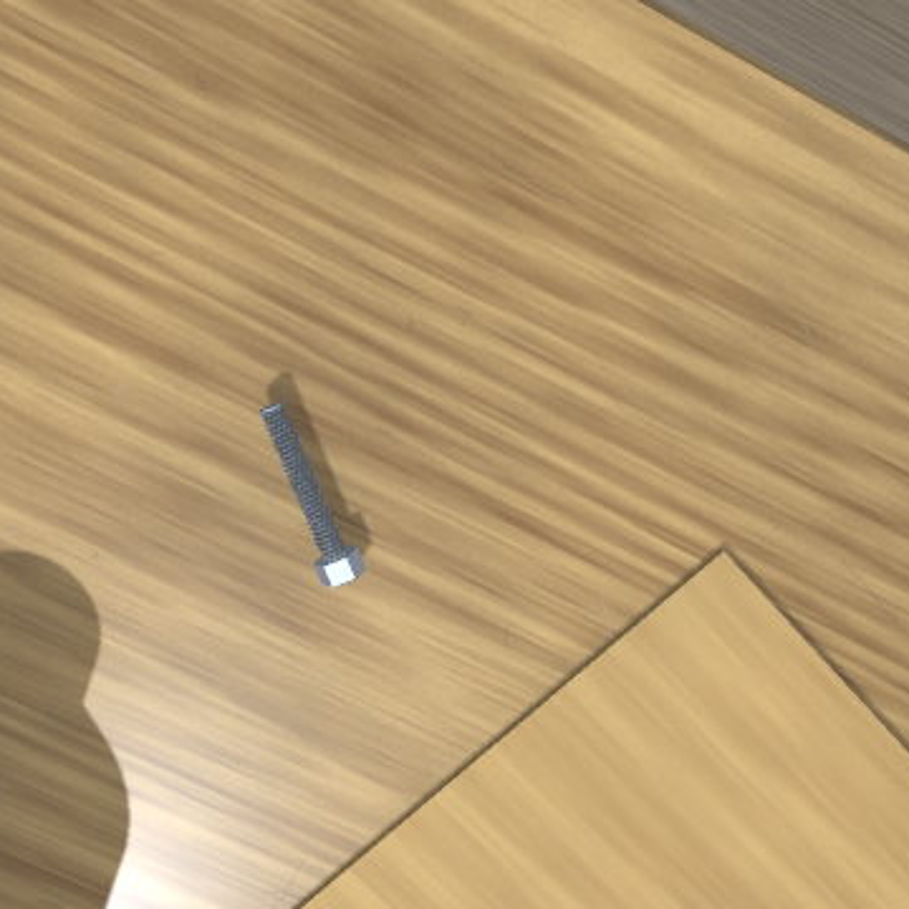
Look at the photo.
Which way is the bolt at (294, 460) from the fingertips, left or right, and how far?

It comes to 1.1 centimeters to the left.

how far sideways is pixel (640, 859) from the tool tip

It comes to 5.9 centimeters to the right.

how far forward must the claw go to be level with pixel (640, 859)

11.7 centimeters along the approach axis.

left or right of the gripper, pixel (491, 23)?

Pixel (491, 23)? right.

